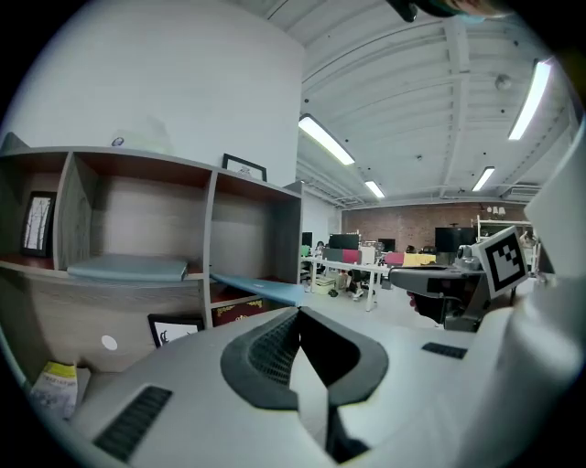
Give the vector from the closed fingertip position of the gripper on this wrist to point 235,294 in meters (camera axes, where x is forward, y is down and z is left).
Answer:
(0.197, 0.086, 0.152)

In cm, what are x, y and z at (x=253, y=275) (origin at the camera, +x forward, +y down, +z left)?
(44.7, 12.9, 14.2)

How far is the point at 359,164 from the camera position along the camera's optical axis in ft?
8.984

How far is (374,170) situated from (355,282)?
2.615 meters

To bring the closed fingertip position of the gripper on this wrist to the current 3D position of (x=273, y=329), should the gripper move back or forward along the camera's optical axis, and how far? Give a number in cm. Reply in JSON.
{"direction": "back", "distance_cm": 3.6}

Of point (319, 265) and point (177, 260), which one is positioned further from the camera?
point (319, 265)

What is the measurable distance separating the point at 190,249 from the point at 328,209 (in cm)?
512.9

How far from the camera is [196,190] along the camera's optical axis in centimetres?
32.1

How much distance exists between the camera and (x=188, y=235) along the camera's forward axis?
312 millimetres

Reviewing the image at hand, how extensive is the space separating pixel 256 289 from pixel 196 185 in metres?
0.304

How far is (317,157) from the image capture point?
261.1cm

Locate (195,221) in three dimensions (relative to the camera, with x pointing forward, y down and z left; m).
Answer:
(0.325, -0.043, 0.269)

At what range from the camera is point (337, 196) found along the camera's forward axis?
444.7 centimetres

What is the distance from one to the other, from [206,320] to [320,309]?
2.212m

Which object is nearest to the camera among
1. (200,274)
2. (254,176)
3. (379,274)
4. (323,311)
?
(200,274)

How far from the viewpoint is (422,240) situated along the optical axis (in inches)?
137.30

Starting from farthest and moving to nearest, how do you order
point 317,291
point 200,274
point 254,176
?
1. point 317,291
2. point 254,176
3. point 200,274

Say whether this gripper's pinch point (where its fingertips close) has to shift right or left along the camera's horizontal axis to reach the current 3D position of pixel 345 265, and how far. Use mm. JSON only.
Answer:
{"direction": "right", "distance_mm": 865}

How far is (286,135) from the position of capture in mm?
526

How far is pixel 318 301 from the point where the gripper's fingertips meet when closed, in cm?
263.4

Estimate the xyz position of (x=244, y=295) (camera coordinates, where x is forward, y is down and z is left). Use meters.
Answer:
(0.306, 0.140, 0.123)

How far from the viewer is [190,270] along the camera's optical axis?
247mm

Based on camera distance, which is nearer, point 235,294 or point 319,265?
point 235,294

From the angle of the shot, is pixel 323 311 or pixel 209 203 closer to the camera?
pixel 209 203

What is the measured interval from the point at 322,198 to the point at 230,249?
178.98 inches

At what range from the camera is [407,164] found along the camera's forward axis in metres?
2.296

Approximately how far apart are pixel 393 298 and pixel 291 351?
3.344 meters
